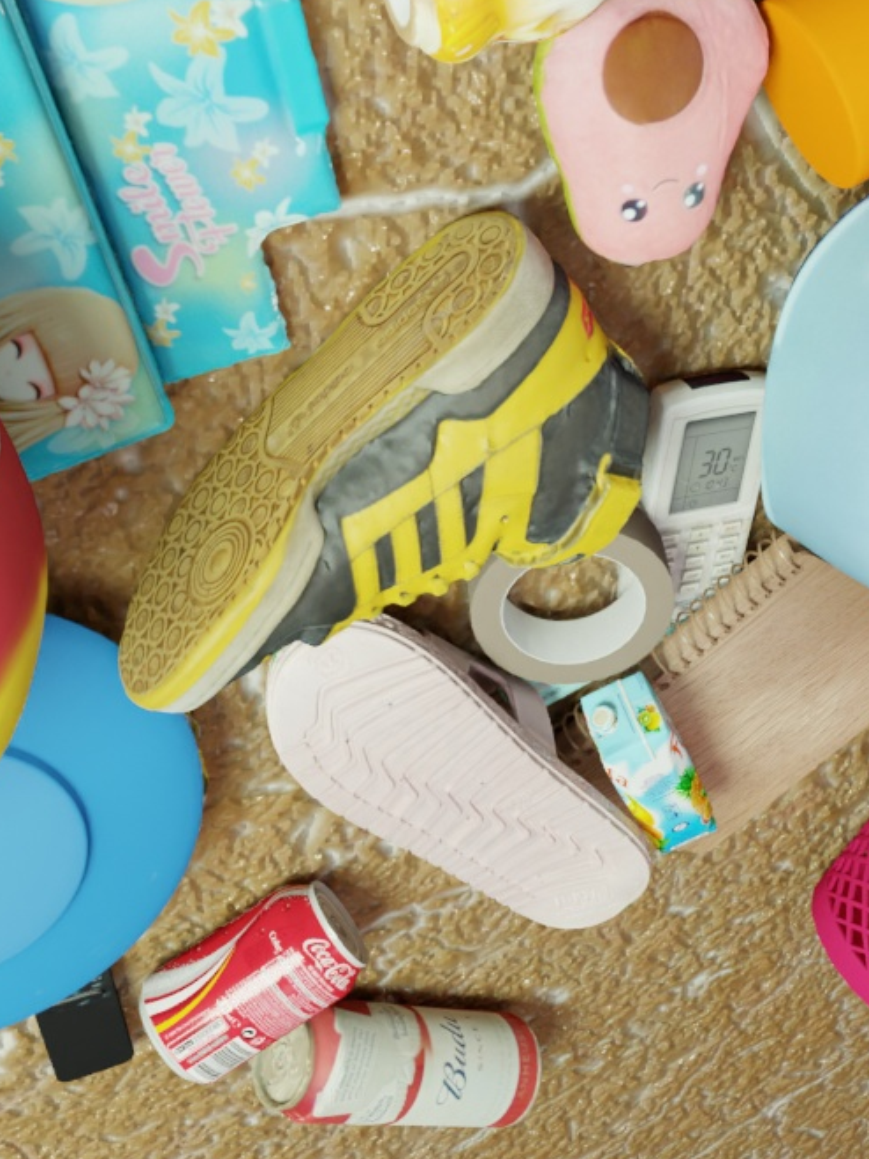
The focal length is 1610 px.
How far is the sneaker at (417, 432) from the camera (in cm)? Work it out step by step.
Opposite edges: (137, 706), (568, 275)
Physical size parallel to the image plane ≈ 24.6 cm
Apparent size = √((568 - 137)² + (706 - 275)²) = 610 px
Depth = focal length · physical size / apparent size = 1610 · 24.6 / 610 = 64.9 cm
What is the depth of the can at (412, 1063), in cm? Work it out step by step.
Opposite edges: (251, 1061), (539, 1067)
Physical size parallel to the image plane ≈ 16.5 cm
Apparent size = √((539 - 251)² + (1067 - 1061)²) = 288 px
Depth = focal length · physical size / apparent size = 1610 · 16.5 / 288 = 92.2 cm
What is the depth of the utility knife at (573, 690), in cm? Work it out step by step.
Opposite edges: (536, 691), (673, 629)
Physical size parallel to the image plane ≈ 7.6 cm
Apparent size = √((673 - 536)² + (691 - 629)²) = 150 px
Depth = focal length · physical size / apparent size = 1610 · 7.6 / 150 = 81.6 cm
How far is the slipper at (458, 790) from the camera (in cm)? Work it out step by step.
Opposite edges: (267, 665), (652, 873)
Physical size parallel to the image plane ≈ 21.1 cm
Apparent size = √((652 - 267)² + (873 - 665)²) = 438 px
Depth = focal length · physical size / apparent size = 1610 · 21.1 / 438 = 77.6 cm
